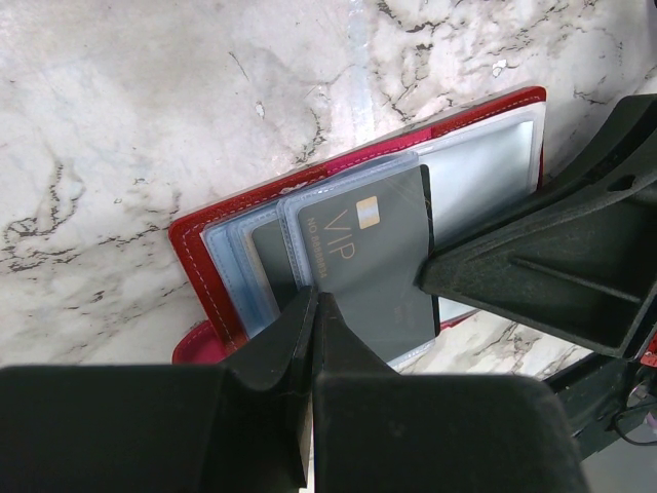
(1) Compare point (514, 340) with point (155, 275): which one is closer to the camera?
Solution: Point (155, 275) is the nearer one.
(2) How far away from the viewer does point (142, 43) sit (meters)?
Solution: It's roughly 0.107 metres from the lens.
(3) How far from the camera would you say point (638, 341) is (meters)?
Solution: Approximately 0.152 metres.
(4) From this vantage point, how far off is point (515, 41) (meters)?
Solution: It's 0.157 metres away.
